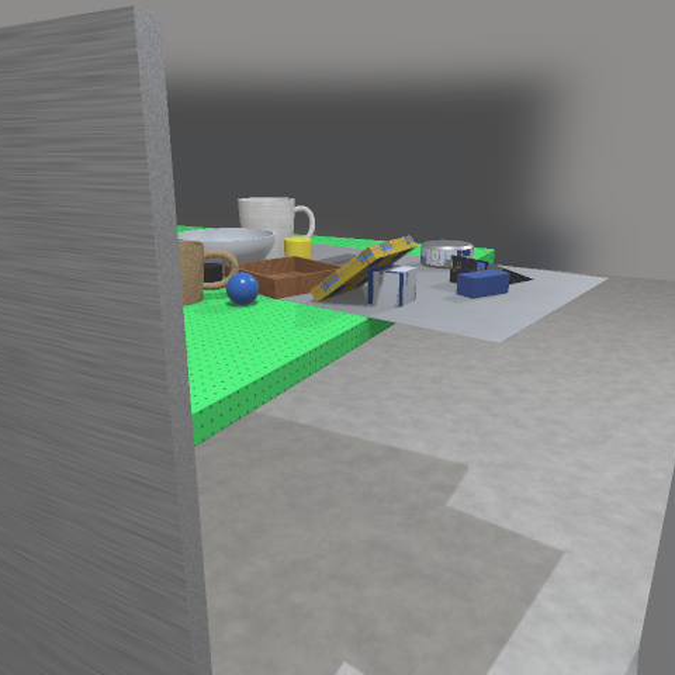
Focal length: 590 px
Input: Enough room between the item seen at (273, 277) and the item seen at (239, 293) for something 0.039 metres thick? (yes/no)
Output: no
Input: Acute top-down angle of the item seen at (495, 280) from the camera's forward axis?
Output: roughly 59 deg
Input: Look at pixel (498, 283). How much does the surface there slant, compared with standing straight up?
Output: roughly 1 deg
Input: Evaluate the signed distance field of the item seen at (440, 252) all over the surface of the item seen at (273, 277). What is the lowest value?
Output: roughly 0.189 metres
